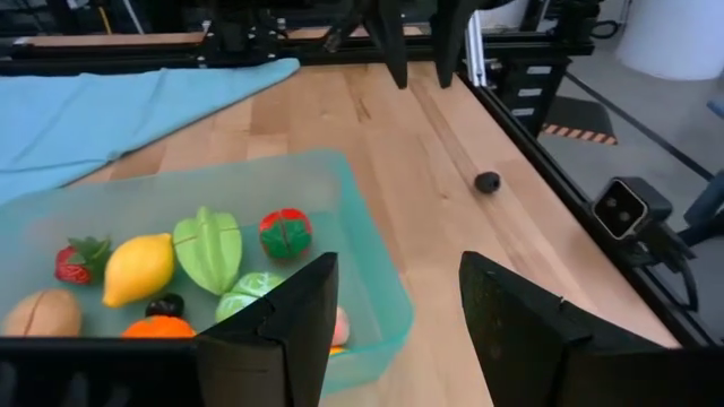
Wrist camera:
1. Break down the path from the hand to the tupperware at (x=373, y=295) into its three gripper-frame parts.
Left: 0.2 inches, down: 4.3 inches and forward: 6.0 inches
